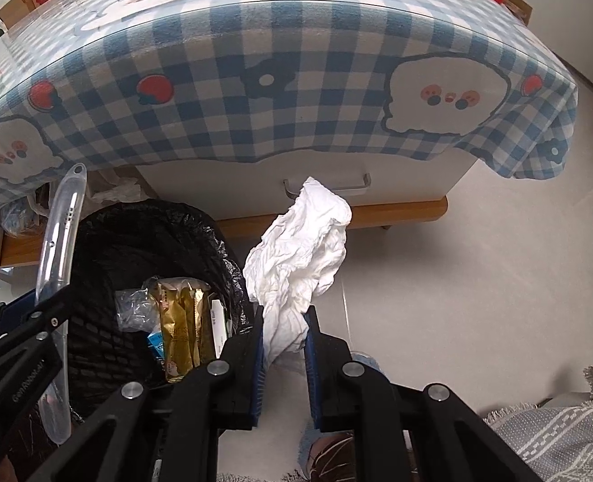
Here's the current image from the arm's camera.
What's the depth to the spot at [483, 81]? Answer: Depth: 13.7 cm.
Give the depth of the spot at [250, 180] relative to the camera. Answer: Estimated at 30.3 cm.
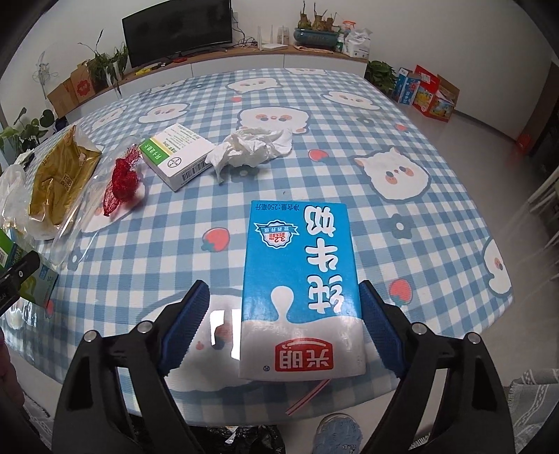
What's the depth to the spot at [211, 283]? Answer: Depth: 15.1 cm.
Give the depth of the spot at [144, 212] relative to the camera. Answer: Estimated at 18.2 cm.
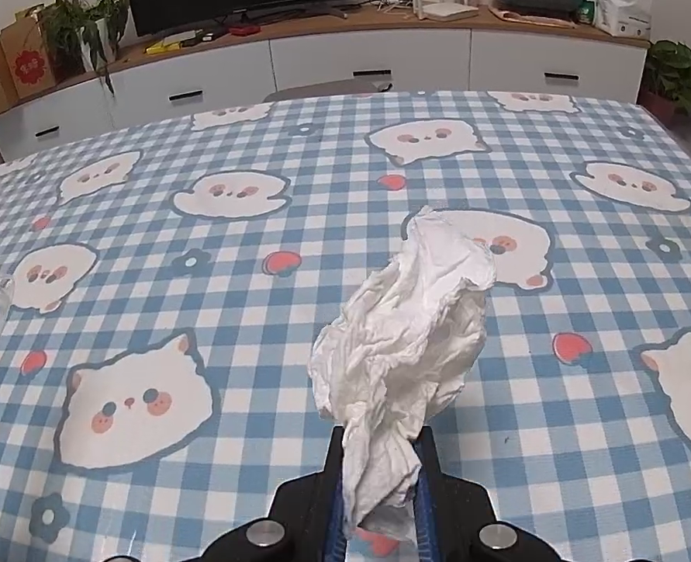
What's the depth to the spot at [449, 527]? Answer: Depth: 7.4 cm.
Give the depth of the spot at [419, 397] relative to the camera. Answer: Estimated at 12.3 cm.
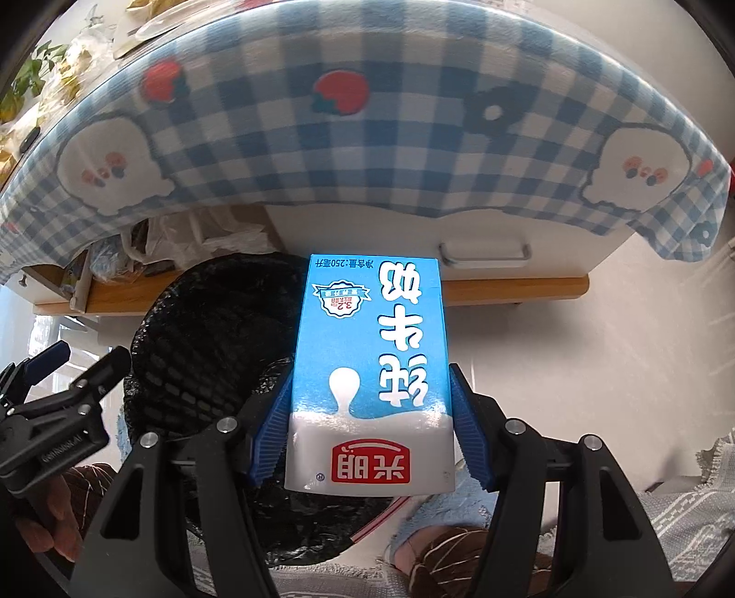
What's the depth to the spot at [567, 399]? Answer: Depth: 43.4 cm.
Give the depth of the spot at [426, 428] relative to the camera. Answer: Estimated at 9.8 cm.
